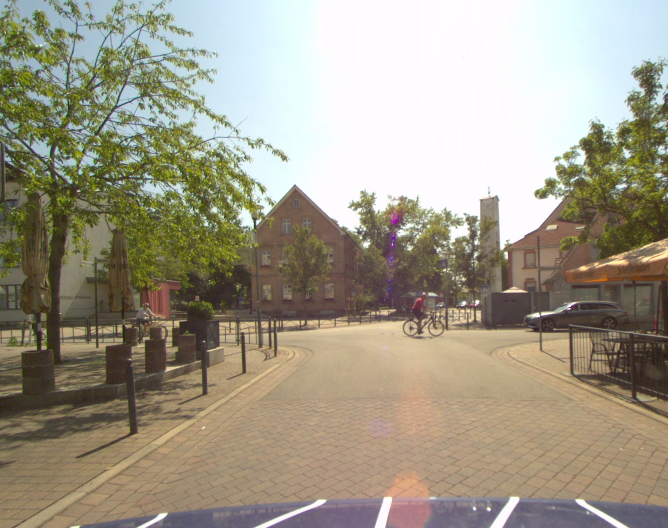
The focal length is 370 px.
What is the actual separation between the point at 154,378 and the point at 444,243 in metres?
39.0

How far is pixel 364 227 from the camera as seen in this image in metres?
51.0

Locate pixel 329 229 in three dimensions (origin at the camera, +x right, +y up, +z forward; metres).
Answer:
(-0.16, 3.92, 45.34)

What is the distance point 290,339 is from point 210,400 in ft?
33.3

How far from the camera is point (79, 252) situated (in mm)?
12537

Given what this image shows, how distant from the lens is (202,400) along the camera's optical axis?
20.7 ft

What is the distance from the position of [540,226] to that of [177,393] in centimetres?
4676

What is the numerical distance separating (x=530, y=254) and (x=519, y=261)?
4.19 feet

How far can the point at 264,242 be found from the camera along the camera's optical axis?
4689cm

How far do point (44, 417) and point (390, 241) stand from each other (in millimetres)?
40077

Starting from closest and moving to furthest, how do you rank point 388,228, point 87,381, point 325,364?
point 87,381 → point 325,364 → point 388,228

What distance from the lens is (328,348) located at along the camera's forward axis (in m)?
12.9

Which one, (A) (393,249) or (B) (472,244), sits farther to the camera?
(A) (393,249)

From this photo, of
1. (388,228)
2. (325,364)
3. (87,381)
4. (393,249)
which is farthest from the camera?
(388,228)

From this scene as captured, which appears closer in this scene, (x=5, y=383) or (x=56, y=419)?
(x=56, y=419)

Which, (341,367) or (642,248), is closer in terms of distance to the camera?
(341,367)

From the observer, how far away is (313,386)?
7418 mm

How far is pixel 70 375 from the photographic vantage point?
28.5 ft

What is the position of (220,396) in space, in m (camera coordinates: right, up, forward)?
(-1.99, -2.39, 6.87)

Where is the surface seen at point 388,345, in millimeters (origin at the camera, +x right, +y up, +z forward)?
(2051, -2970, 13388)

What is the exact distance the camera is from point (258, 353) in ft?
40.4

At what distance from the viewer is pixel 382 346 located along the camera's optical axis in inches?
514

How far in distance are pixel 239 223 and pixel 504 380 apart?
7.13 meters
